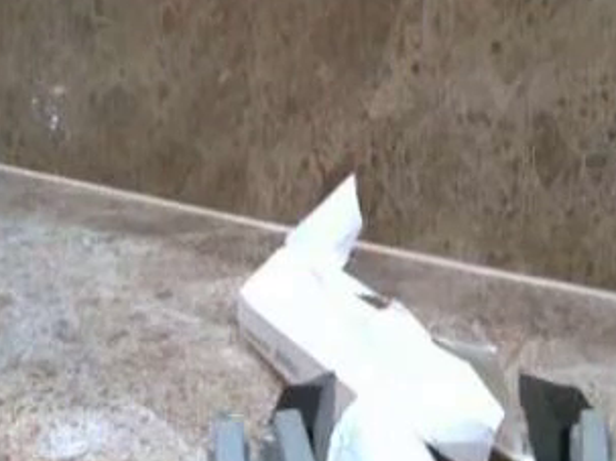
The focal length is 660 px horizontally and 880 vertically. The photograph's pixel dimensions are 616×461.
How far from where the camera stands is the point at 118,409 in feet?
0.944

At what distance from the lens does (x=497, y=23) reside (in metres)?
0.334

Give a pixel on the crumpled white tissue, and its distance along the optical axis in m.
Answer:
[350,319], 0.272 m

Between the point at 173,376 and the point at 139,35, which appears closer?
the point at 173,376

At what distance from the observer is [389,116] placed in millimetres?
378

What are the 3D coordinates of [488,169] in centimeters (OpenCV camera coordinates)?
(9.9, -2.5, 35.0)

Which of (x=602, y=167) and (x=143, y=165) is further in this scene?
(x=143, y=165)

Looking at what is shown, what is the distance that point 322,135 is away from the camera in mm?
405

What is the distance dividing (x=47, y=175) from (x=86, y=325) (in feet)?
0.774

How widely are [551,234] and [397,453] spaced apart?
17.0 centimetres

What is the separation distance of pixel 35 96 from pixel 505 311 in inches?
15.50

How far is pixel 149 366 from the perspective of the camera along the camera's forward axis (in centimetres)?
31.1

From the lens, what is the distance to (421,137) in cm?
36.9

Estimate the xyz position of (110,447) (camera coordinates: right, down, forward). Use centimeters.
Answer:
(-7.4, 6.2, 26.6)

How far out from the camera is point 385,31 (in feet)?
1.214

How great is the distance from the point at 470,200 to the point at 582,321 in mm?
80

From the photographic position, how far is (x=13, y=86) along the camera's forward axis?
556 millimetres

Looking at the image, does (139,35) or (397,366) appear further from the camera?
(139,35)
